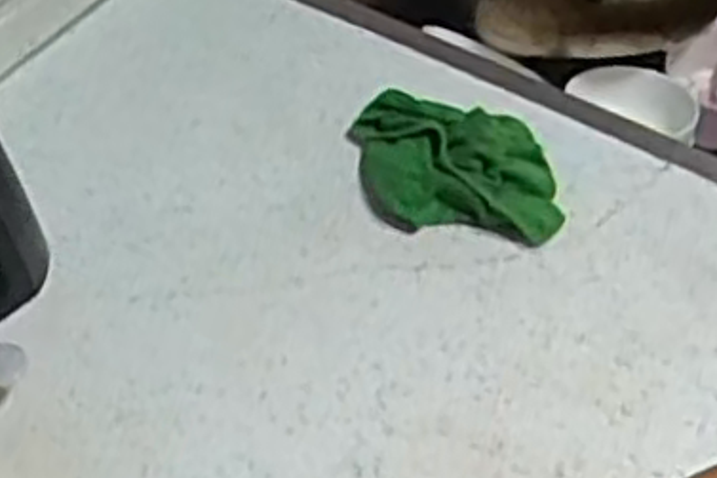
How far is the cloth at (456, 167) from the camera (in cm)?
70.6
